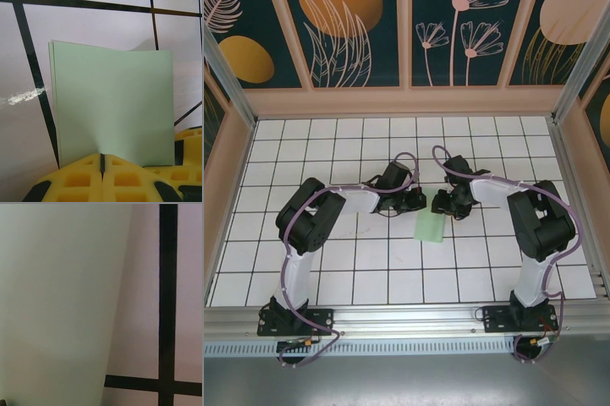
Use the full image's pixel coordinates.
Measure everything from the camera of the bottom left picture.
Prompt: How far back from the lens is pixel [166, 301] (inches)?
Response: Close to 3 in.

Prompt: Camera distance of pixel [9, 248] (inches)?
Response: Roughly 3 in.

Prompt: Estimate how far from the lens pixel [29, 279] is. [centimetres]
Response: Roughly 7 cm from the viewpoint.

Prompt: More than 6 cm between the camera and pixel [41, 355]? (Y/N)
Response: Y

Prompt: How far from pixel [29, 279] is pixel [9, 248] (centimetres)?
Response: Estimated: 1 cm.

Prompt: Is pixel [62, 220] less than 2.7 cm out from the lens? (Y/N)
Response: N

